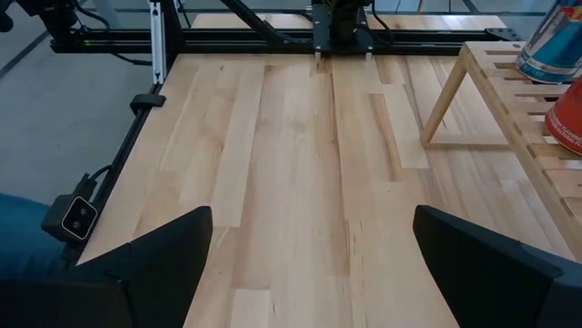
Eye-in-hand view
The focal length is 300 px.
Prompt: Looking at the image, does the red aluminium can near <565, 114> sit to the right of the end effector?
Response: yes

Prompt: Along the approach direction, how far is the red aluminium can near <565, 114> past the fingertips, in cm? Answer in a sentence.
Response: Depth-wise, along the approach, the red aluminium can near <565, 114> lies in front of the fingers by 13.9cm.

